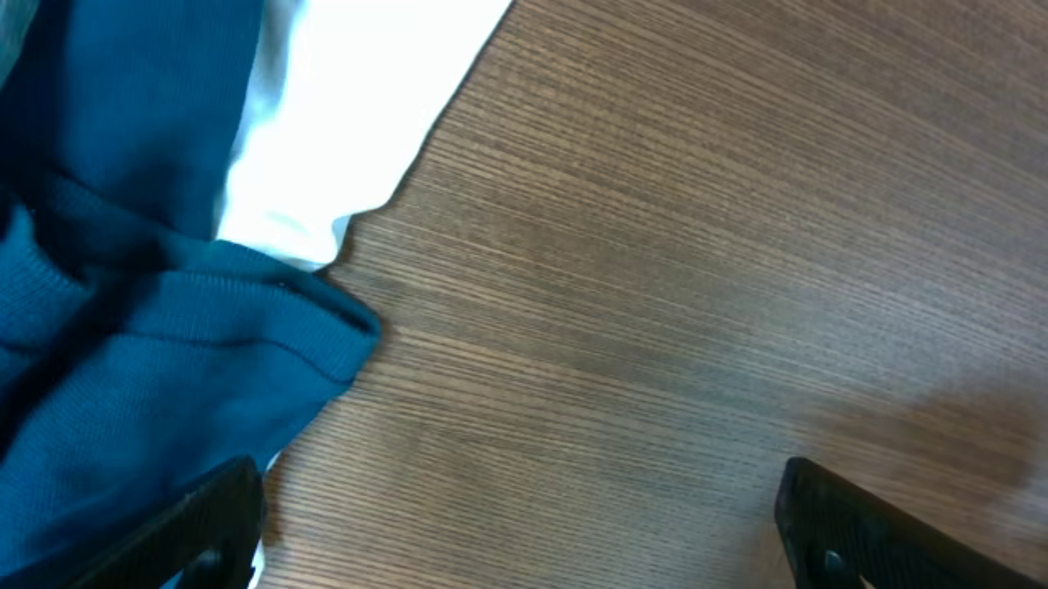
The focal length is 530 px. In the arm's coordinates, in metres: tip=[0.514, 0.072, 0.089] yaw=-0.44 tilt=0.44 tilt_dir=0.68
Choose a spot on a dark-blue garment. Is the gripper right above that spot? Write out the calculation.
Dark-blue garment: at (115, 344)
Where the gripper would land: (467, 370)
Error right in the image ~ -0.096 m
Error up in the image ~ 0.018 m
Image right, in the arm's axes = (cos(yaw), sin(yaw)) = (cos(-0.44), sin(-0.44)) = (0.905, -0.426)
Image up, in the arm's axes = (-sin(yaw), cos(yaw)) = (0.426, 0.905)
Move = error right * image right + error up * image up = -0.096 * (0.905, -0.426) + 0.018 * (0.426, 0.905) = (-0.079, 0.057) m
New position = tip + move = (0.514, 0.072) + (-0.079, 0.057) = (0.435, 0.129) m
Length of the move = sqrt((-0.079)**2 + 0.057**2) = 0.097 m
Lined up (within 0.02 m)? 0.097 >= 0.02, so no
